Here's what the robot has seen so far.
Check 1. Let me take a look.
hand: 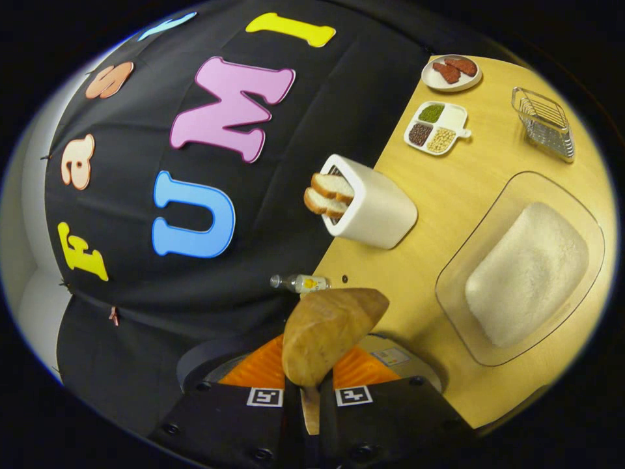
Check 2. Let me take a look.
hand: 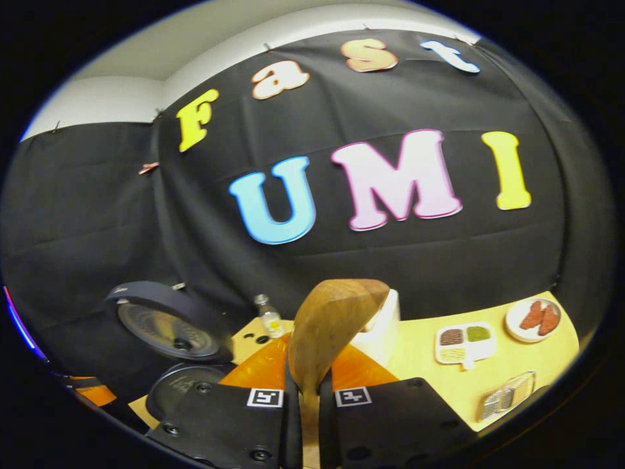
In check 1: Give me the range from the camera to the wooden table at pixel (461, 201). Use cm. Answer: The depth of the wooden table at pixel (461, 201) is 32.1 centimeters.
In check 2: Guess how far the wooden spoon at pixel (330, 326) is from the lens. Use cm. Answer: The wooden spoon at pixel (330, 326) has a depth from the camera of 8.1 centimeters.
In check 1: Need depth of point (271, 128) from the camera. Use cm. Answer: Measured from the camera, point (271, 128) is 55.6 centimeters away.
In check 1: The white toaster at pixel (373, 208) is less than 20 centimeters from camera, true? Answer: no
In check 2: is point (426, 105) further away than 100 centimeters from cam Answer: no
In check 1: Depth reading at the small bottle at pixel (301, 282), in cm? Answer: Along the camera's viewing axis, the small bottle at pixel (301, 282) is 60.7 centimeters out.
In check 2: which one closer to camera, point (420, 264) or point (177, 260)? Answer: Between point (177, 260) and point (420, 264), the nearer to the camera turns out to be point (420, 264).
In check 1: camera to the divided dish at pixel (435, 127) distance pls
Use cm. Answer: The z-distance from the camera to the divided dish at pixel (435, 127) is 37.3 centimeters.
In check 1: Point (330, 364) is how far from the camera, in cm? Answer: Point (330, 364) lies at roughly 8.0 centimeters from the camera.
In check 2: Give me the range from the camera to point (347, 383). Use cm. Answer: Point (347, 383) is at a depth of 7.2 centimeters.
